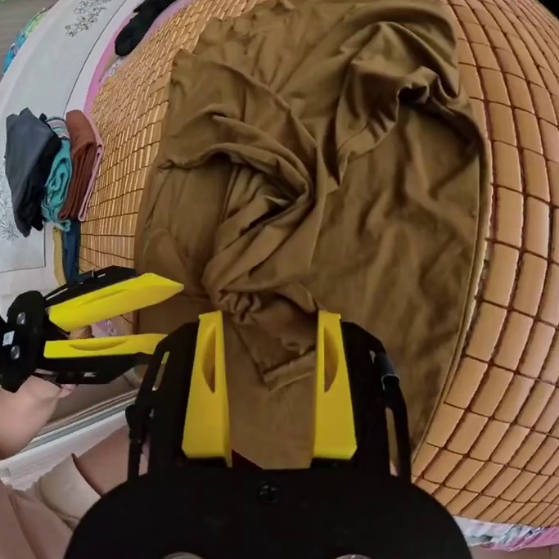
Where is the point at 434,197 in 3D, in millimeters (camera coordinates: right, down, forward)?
(105, -59, 135)

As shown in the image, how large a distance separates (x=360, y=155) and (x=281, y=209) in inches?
3.02

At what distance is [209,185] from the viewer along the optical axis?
238 mm

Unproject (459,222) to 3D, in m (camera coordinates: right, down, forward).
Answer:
(0.118, -0.042, 0.125)

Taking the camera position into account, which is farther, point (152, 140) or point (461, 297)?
point (152, 140)

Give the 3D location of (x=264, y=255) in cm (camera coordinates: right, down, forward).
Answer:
(-1.2, -1.9, 18.7)

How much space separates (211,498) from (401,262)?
0.540 feet

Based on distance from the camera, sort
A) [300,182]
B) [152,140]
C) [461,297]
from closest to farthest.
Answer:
[461,297], [300,182], [152,140]

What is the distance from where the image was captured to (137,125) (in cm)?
34.9

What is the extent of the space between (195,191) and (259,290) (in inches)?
5.81

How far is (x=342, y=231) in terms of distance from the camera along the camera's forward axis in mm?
171

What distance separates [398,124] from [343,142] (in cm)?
4.7

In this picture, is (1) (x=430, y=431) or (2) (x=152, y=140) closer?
(1) (x=430, y=431)

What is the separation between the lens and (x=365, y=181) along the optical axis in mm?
162

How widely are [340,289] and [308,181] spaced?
8.7 cm

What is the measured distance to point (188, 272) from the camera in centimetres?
25.8

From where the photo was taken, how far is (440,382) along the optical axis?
5.20 inches

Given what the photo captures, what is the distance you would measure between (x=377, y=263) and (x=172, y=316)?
25.7cm

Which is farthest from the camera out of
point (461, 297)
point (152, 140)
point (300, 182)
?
point (152, 140)

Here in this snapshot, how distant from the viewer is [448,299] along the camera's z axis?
0.131 meters

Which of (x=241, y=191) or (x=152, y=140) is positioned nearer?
(x=241, y=191)

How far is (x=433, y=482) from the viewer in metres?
0.133

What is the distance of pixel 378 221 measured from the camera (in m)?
0.158
